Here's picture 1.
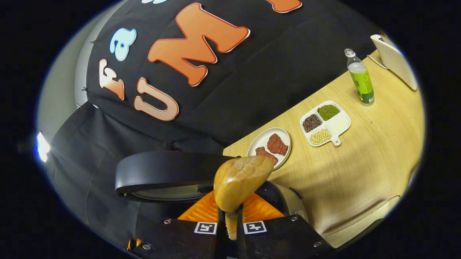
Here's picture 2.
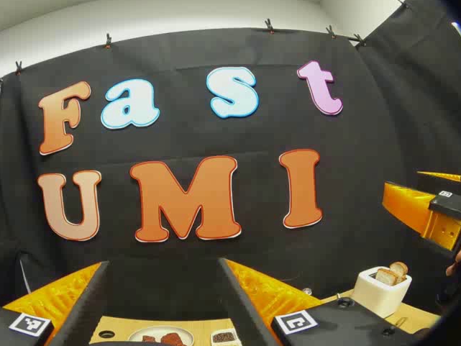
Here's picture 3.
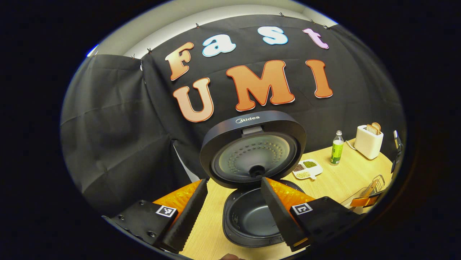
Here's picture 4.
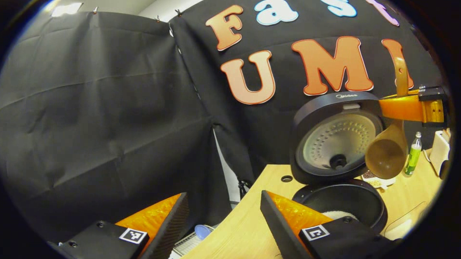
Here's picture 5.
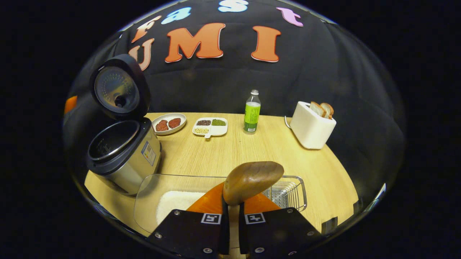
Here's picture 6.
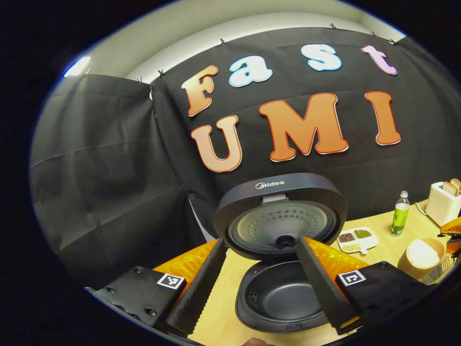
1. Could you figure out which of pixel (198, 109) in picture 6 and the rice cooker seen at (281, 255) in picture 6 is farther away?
pixel (198, 109) in picture 6
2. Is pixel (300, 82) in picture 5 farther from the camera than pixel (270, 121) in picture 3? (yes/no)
Yes
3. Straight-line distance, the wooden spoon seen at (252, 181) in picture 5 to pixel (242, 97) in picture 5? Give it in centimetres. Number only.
66.2
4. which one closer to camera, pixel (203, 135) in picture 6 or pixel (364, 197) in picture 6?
pixel (364, 197) in picture 6
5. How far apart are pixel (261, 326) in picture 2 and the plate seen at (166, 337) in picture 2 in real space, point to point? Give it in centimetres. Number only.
75.0
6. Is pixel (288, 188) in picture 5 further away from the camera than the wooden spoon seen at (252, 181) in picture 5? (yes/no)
Yes
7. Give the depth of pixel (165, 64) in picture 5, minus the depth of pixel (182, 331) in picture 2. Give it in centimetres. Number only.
-9.1
